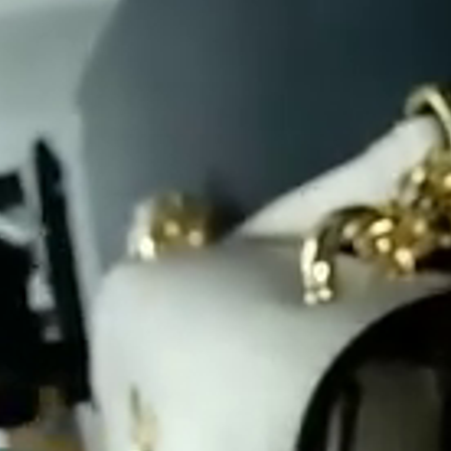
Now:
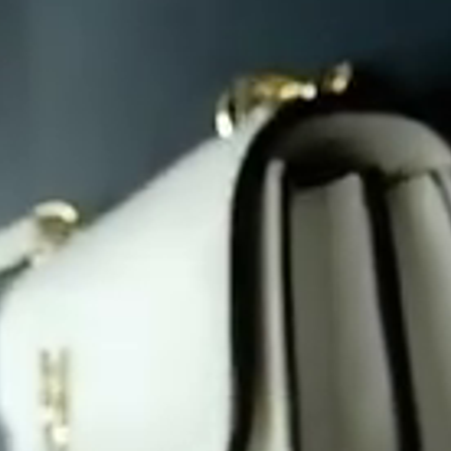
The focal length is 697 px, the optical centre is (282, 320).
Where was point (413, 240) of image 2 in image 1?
moved
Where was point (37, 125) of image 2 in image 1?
out of view
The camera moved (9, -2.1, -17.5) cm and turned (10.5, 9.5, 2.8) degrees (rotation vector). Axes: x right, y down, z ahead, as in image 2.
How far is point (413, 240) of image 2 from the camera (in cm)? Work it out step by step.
In image 1: it moved, so can't triangulate
Depth ≈ 12.7 cm
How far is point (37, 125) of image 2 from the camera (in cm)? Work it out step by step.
In image 1: out of view, so can't triangulate
Depth ≈ 38.0 cm
